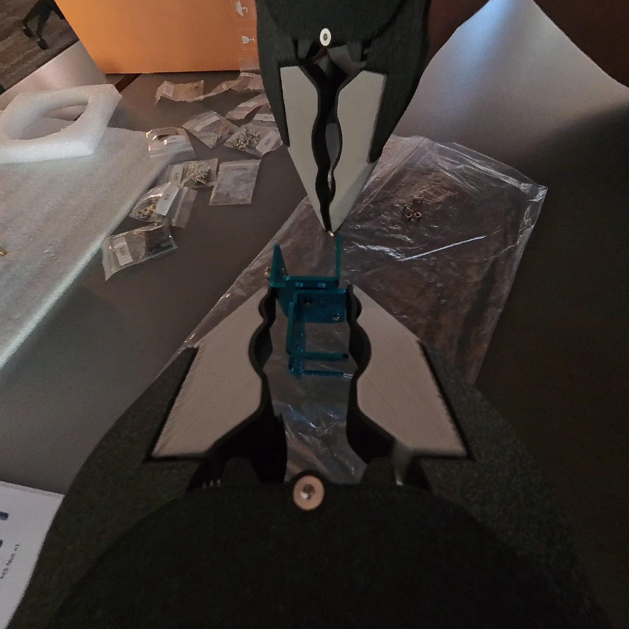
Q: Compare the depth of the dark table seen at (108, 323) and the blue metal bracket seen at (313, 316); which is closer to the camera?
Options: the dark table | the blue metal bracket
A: the blue metal bracket
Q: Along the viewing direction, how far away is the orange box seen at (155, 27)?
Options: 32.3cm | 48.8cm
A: 32.3cm
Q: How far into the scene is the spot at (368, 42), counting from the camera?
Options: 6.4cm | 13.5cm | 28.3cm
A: 13.5cm
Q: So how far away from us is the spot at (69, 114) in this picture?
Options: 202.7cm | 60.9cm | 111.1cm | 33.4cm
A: 33.4cm
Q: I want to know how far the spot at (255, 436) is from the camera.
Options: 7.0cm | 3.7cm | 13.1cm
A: 7.0cm
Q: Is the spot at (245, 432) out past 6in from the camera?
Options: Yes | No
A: No
